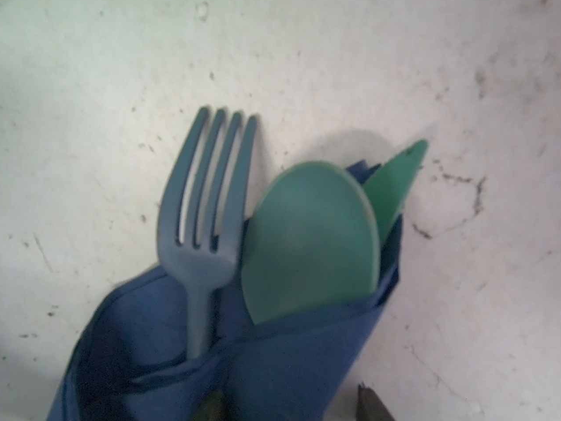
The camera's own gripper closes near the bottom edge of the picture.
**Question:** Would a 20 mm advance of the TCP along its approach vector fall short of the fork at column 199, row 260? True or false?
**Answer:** false

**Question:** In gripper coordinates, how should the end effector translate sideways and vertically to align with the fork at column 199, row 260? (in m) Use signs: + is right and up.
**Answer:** [-0.022, 0.046]

